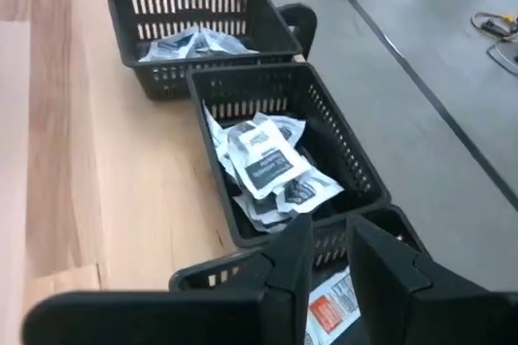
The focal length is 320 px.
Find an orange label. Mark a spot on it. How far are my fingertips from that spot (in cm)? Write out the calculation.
Where the fingertips would meet: at (330, 225), depth ≈ 10.9 cm
Orange label: at (326, 311), depth ≈ 21.6 cm
Forward = object depth − fingertip depth = 21.6 − 10.9 = 10.7 cm
Right of the fingertips ≈ 0.7 cm
Down from the fingertips ≈ 7.7 cm
Straight-line distance = √(forward² + right² + down²) = √(10.7² + 0.7² + 7.7²) = 13.2 cm
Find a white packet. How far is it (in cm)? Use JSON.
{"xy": [267, 162], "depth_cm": 24.8}
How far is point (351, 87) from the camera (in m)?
1.674
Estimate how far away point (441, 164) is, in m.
1.494
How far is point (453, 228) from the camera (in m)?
1.287
